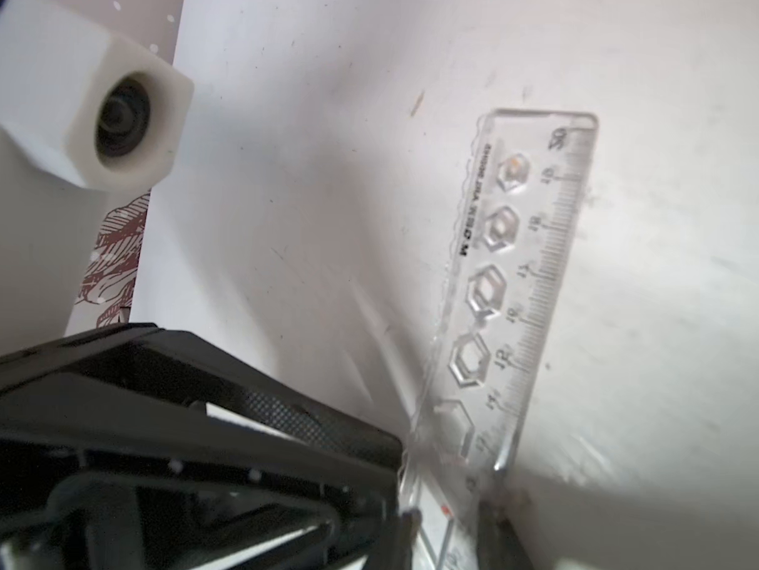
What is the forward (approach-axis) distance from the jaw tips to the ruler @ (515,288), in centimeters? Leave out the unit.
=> 2.5
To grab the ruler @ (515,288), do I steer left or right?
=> right
